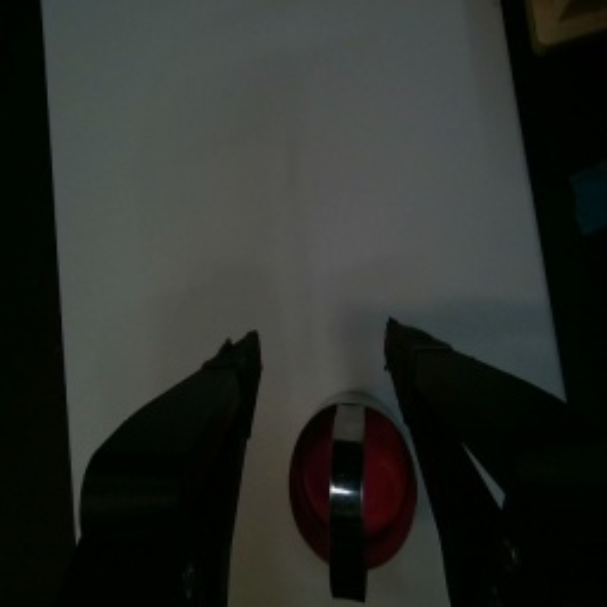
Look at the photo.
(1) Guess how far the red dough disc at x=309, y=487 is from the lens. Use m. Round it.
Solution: 0.19 metres
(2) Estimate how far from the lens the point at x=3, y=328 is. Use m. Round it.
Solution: 0.22 metres
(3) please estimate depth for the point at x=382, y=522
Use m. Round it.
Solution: 0.19 metres
